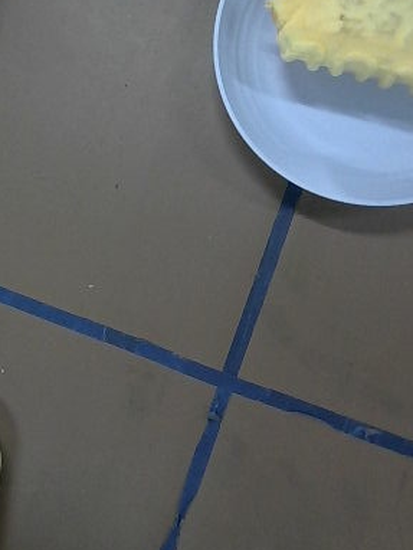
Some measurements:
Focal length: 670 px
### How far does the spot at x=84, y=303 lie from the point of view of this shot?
43.5 cm

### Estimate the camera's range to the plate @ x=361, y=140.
42.3 cm

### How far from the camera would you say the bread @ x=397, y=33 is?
37.7 cm

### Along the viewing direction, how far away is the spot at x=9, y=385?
43.7 cm

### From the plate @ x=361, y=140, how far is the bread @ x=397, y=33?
7.0 cm

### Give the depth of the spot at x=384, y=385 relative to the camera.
43.0 cm

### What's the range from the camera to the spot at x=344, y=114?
42.4 cm

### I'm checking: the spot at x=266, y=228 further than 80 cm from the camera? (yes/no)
no

